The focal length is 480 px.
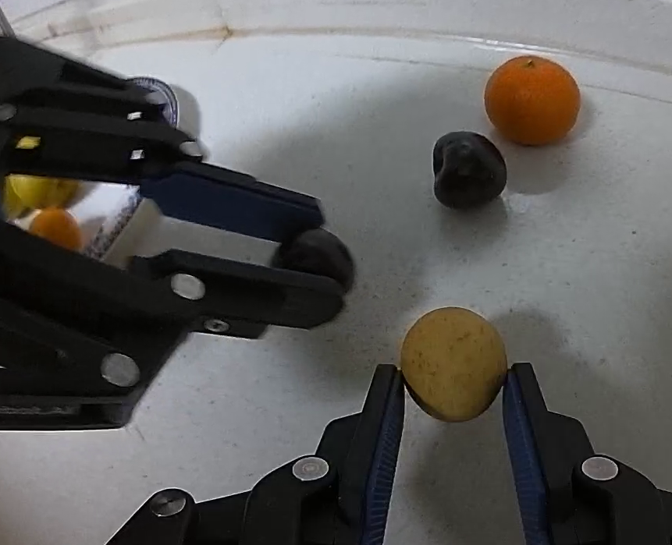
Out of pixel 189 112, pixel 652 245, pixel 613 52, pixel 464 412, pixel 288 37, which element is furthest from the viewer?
pixel 288 37

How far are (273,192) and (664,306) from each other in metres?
0.136

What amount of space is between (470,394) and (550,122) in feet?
0.400

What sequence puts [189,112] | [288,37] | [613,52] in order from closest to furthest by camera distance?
[613,52]
[189,112]
[288,37]

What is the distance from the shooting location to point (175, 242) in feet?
0.719

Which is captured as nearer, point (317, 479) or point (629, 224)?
point (317, 479)

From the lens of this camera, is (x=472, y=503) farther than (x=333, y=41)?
No

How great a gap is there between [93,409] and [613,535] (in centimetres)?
9.9

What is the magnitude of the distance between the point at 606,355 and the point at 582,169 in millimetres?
84

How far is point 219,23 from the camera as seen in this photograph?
1.094 ft

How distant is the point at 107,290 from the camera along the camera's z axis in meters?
0.096

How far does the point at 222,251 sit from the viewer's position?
207 mm

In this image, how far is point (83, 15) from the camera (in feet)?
1.341

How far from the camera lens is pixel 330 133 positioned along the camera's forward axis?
0.231 m

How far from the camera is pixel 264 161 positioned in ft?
0.761

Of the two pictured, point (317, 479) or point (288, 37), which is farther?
point (288, 37)

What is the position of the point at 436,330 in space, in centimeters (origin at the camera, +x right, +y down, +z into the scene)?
(2.4, 1.4, 11.4)

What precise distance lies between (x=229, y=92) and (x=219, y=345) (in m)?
0.173

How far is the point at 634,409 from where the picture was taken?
0.122m

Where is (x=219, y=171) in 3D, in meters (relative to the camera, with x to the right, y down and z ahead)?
(-0.036, -0.030, 0.142)

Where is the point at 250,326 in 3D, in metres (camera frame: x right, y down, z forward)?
(-0.023, 0.014, 0.126)

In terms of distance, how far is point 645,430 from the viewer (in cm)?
11.7

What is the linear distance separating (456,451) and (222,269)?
8.5 centimetres
